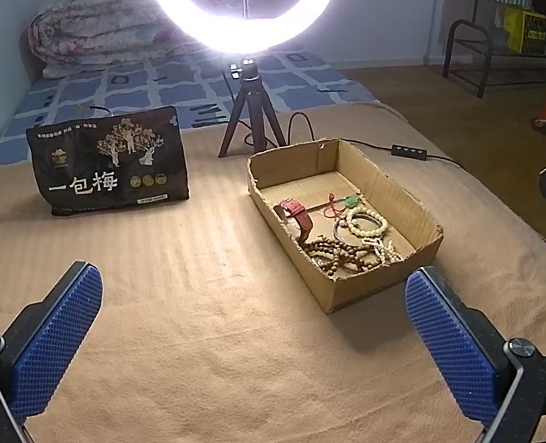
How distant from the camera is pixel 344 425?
0.308m

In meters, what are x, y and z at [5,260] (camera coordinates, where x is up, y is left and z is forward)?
(-0.073, 0.384, 0.428)

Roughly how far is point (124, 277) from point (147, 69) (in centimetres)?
85.0

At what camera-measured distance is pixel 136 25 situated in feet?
3.376

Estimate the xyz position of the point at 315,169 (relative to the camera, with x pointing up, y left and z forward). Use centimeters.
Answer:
(8.4, -6.9, 59.1)

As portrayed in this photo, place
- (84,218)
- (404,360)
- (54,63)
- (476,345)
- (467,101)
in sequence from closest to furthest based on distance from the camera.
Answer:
(476,345) → (404,360) → (84,218) → (54,63) → (467,101)

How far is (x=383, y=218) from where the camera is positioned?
0.503 m

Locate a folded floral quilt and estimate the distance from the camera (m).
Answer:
(95,26), 0.965 m

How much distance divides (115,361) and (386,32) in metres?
2.125

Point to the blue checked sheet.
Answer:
[131, 91]

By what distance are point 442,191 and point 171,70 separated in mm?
869

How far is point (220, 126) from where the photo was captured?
0.723m

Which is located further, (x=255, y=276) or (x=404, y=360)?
(x=255, y=276)

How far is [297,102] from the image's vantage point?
845 millimetres

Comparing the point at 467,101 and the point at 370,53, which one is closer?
the point at 467,101

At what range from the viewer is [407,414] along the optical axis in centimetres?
31.1

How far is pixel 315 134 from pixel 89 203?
438mm

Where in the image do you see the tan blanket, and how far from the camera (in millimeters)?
[190,264], 457 millimeters

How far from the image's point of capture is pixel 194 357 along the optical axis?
36.1cm

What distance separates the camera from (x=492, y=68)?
2.006m
